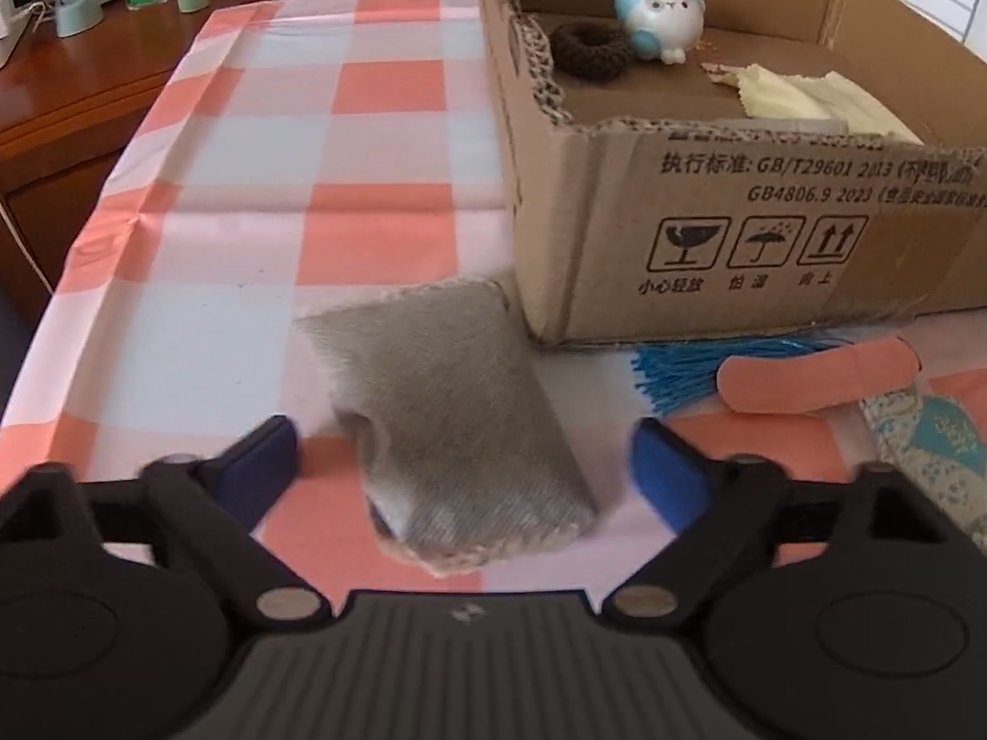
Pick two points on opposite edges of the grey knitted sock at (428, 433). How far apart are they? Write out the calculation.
Physical size ≈ 4.9 cm
Endpoints: (359, 461), (544, 388)
Size in the image = √((544 - 359)² + (461 - 388)²) = 199 px
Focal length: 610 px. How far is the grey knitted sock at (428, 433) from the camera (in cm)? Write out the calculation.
Depth = focal length × physical size / size in the image = 610 × 4.9 / 199 = 15.0 cm
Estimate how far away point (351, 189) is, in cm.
23.4
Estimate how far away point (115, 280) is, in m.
0.191
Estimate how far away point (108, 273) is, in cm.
19.3
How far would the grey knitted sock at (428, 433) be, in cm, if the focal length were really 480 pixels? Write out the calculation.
Depth = focal length × physical size / size in the image = 480 × 4.9 / 199 = 11.8 cm
